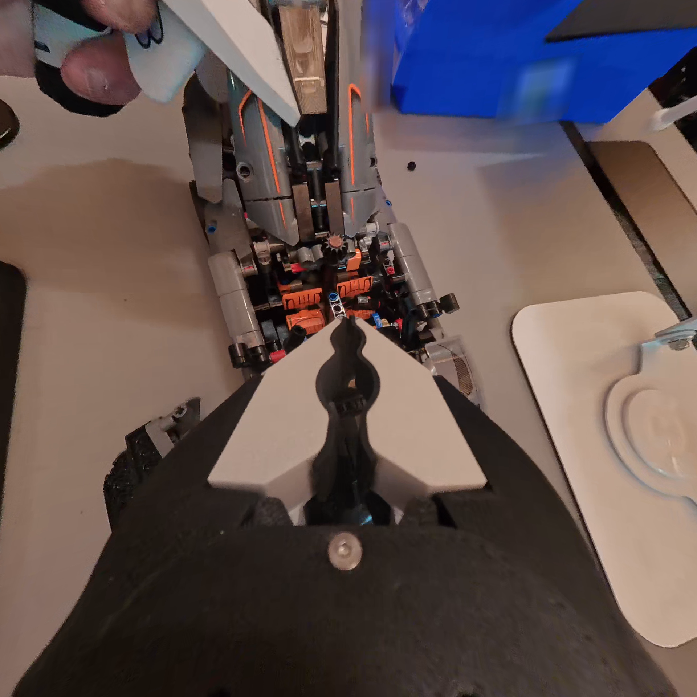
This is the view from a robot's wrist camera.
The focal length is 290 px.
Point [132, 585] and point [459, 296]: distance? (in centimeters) It's about 24.1 centimeters.
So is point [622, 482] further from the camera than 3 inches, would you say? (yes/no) Yes.
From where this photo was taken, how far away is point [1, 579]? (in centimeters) The camera is 14.1 centimeters from point [1, 579].
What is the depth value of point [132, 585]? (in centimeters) Depth: 4.8 centimeters.
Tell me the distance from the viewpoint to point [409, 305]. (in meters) 0.162 meters or so.
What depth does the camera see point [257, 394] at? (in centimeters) It's 8.7 centimeters away.
